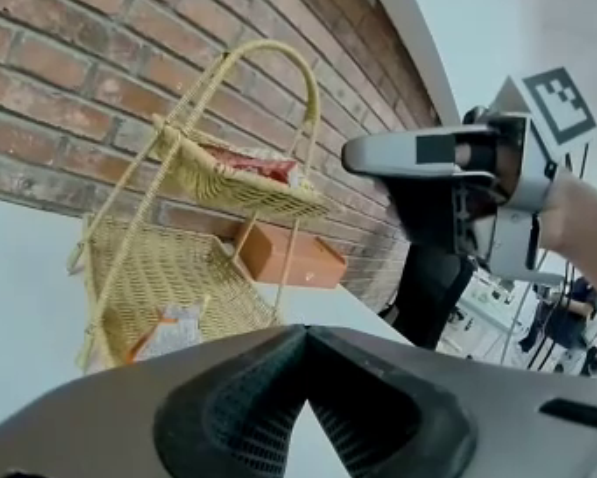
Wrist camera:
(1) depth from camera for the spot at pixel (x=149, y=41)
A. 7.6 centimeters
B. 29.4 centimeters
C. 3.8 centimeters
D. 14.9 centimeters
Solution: B.
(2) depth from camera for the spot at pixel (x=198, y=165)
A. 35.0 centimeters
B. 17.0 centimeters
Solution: B.
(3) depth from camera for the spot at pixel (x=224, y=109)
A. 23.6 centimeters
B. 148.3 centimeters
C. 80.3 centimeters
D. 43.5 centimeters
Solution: D.
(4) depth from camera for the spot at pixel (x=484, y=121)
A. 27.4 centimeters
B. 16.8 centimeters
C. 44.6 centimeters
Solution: B.
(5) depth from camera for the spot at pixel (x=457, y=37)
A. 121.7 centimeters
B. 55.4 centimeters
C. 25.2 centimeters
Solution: B.
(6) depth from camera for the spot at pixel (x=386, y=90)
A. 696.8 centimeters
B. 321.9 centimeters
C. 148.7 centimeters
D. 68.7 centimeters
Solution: D.
